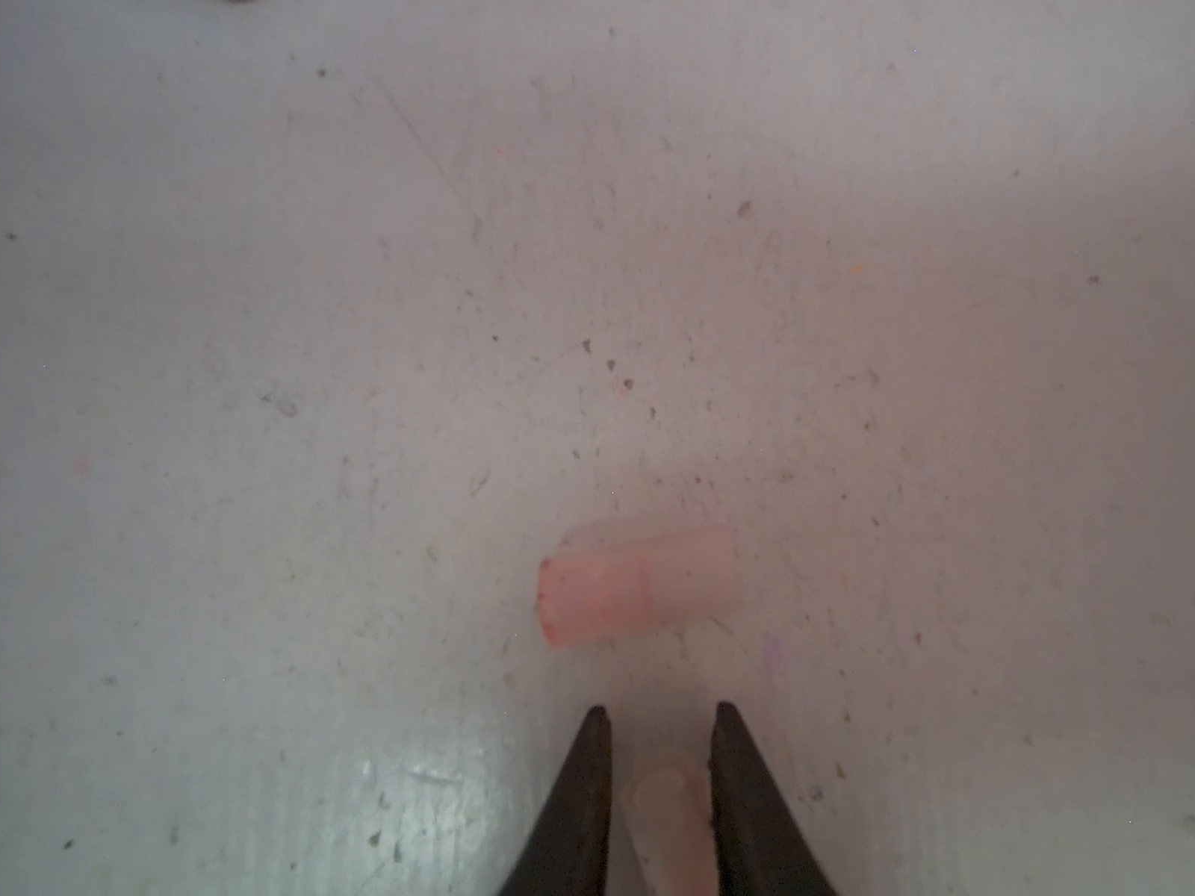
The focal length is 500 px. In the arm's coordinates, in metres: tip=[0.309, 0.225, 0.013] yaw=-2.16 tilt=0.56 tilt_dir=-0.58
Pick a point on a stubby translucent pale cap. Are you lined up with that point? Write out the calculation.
Stubby translucent pale cap: at (665, 815)
Spot straight below the gripper: (648, 722)
Error right in the picture: about 0.003 m
Error up in the picture: about -0.016 m
Picture right, in the arm's axes = (cos(yaw), sin(yaw)) = (cos(-2.16), sin(-2.16)) = (-0.556, -0.831)
Picture up, in the arm's axes = (-sin(yaw), cos(yaw)) = (0.831, -0.556)
Move = error right * picture right + error up * picture up = 0.003 * (-0.556, -0.831) + (-0.016) * (0.831, -0.556) = (-0.015, 0.006) m
Target = tip + move = (0.309, 0.225) + (-0.015, 0.006) = (0.294, 0.231) m
Length of the move = sqrt((-0.015)^2 + 0.006^2) = 0.016 m
Lined up (within 0.02 m)? 0.016 < 0.02, so yes
